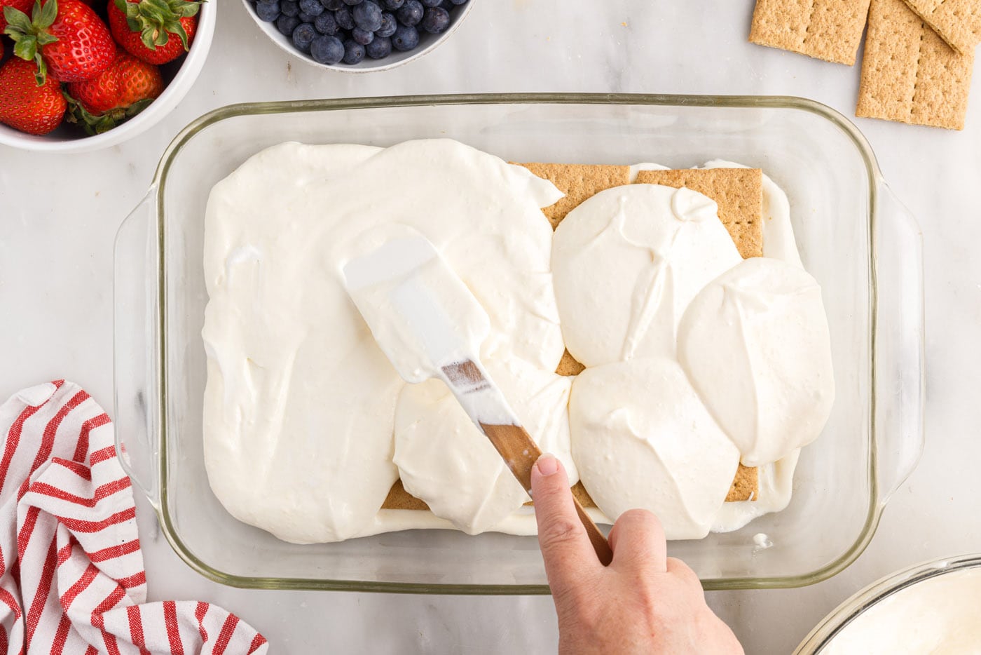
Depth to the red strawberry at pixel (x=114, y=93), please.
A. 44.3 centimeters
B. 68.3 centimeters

A. 44.3 centimeters

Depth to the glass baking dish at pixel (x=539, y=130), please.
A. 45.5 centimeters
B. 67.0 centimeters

A. 45.5 centimeters

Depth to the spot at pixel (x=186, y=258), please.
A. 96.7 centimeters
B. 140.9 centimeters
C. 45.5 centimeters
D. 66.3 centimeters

C. 45.5 centimeters

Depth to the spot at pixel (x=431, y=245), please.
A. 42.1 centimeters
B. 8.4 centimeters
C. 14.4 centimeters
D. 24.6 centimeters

A. 42.1 centimeters

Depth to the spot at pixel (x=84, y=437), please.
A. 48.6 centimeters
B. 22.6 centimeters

A. 48.6 centimeters

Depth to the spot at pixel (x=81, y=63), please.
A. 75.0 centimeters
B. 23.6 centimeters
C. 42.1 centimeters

C. 42.1 centimeters

